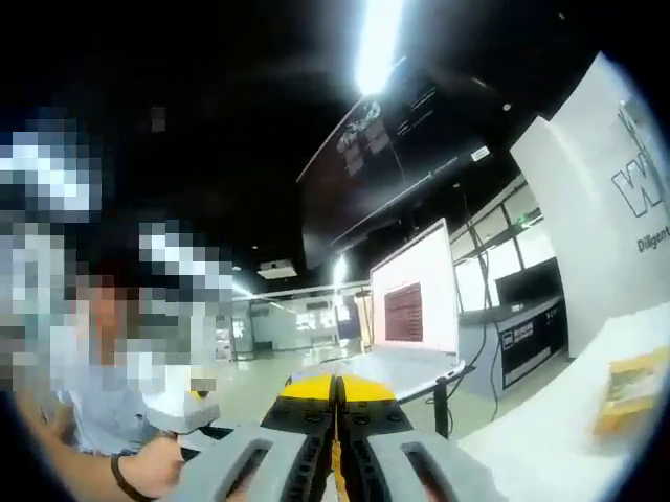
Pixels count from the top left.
Q: Give me the range from the camera to pixel (503,297).
A: 2.92 m
Q: Please tell me whether pixel (510,335) or pixel (251,286) is farther from the camera.
A: pixel (251,286)
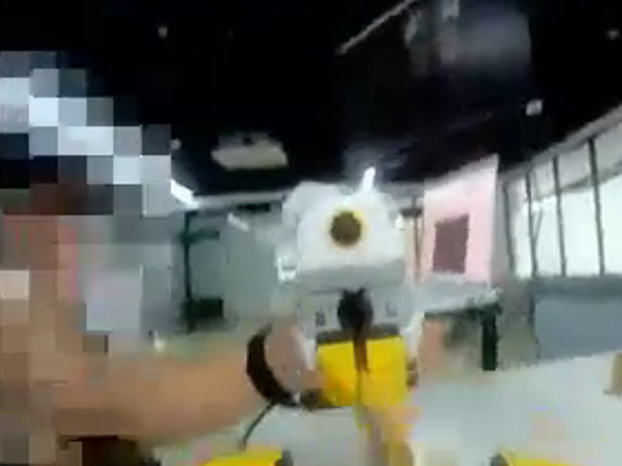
Q: Give me the range from the camera to pixel (596,347).
A: 2.21 m
Q: Please tell me whether pixel (552,418) or pixel (598,223) is farther from the camera.
A: pixel (598,223)
